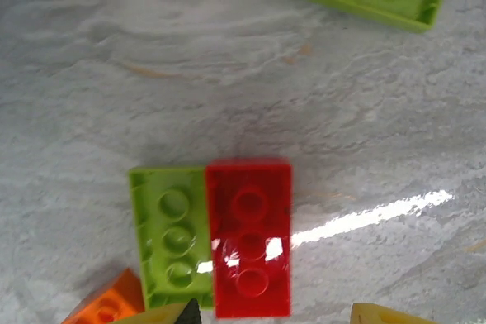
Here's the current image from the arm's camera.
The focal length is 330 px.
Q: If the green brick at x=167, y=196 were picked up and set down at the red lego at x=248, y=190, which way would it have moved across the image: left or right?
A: right
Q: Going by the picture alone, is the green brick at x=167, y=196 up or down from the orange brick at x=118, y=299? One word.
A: up
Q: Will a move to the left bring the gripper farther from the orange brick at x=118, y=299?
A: no
